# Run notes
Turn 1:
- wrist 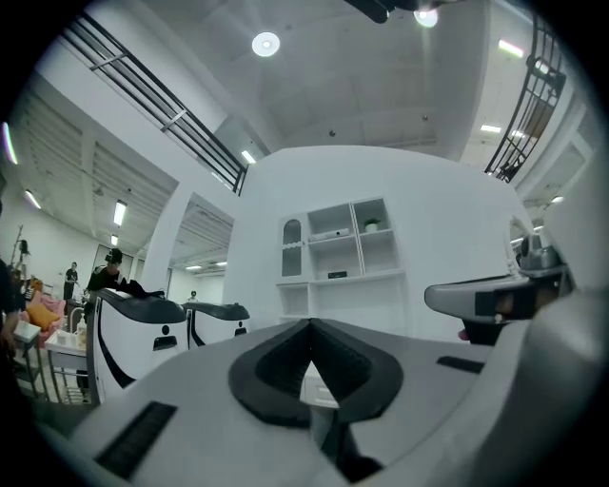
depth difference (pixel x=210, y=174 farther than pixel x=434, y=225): 2.1ft
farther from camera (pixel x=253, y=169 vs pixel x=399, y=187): Pixel x=253, y=169
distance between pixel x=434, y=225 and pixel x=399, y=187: 1.7ft
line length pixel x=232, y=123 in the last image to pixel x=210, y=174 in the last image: 6.8ft
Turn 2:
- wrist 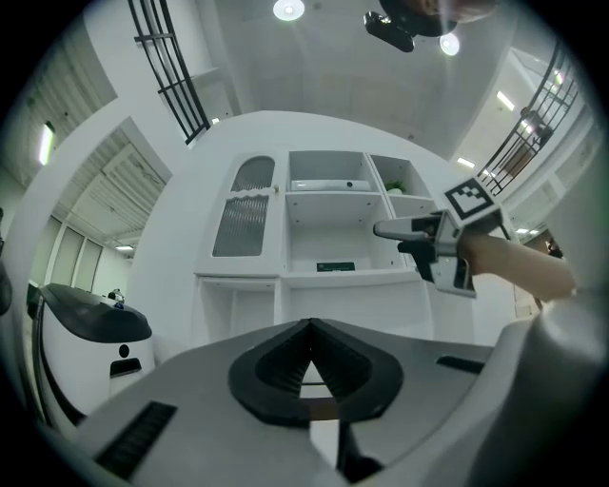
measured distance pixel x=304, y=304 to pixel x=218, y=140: 6.3ft
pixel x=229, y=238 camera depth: 1.5ft
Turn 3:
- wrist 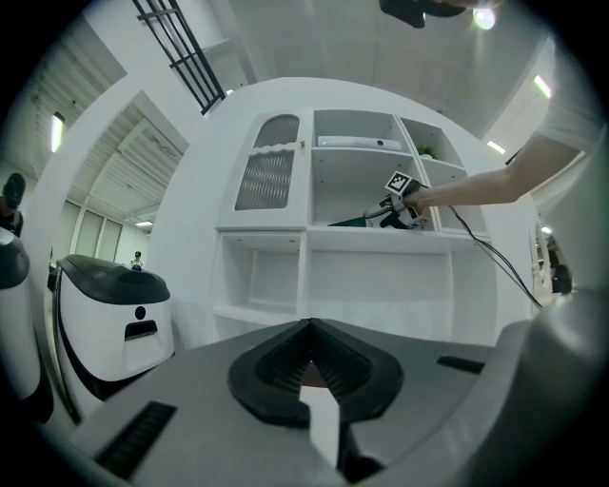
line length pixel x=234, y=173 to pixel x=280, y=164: 0.6ft
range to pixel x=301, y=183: 1.3ft
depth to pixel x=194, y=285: 2.0ft
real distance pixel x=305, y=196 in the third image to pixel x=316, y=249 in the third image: 0.8ft
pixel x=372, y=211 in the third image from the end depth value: 3.9ft
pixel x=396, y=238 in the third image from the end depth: 3.1ft
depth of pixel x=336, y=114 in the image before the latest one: 8.8ft
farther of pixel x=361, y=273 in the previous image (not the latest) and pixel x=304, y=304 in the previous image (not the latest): Pixel x=304, y=304 in the previous image (not the latest)
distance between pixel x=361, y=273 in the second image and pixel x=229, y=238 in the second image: 1.4ft
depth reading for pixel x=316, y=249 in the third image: 1.9ft
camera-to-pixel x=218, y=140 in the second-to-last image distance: 4.2ft
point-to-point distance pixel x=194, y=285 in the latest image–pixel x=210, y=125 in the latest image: 5.2ft
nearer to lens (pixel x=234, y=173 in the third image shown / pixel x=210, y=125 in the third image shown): Pixel x=234, y=173 in the third image shown
